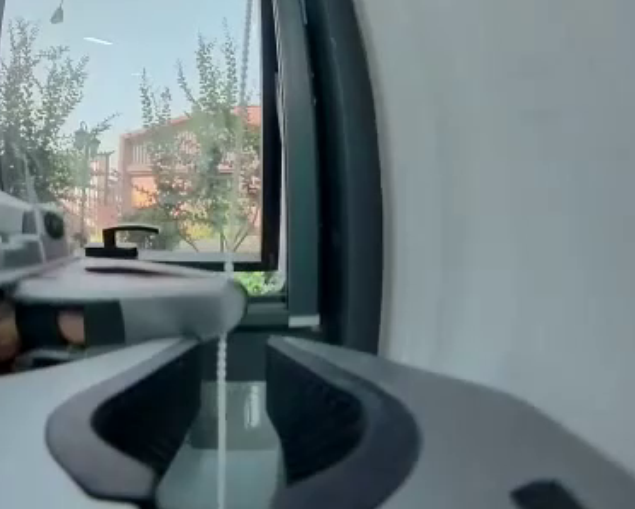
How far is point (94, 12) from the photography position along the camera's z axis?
0.788ft

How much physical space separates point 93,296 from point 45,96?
60.0cm

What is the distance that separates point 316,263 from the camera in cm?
26.6

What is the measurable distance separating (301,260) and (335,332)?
7.9cm

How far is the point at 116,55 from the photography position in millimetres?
294

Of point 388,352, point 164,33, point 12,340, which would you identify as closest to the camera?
point 12,340

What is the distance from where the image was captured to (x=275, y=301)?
0.282 meters

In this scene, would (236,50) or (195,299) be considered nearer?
(195,299)

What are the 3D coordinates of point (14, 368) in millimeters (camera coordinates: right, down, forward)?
(-128, 62, 63)

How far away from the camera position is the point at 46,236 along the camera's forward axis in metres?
0.095

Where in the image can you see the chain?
(221, 462)

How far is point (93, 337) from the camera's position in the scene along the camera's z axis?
0.074 meters

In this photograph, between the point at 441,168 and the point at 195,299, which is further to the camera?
the point at 441,168

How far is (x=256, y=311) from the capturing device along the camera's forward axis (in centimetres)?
25.8

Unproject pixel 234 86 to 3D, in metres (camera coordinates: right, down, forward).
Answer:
(-0.134, -0.301, 0.384)

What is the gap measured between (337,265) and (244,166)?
28.8 cm

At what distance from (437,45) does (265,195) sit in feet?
1.167

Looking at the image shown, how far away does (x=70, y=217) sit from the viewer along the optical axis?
36.7 cm
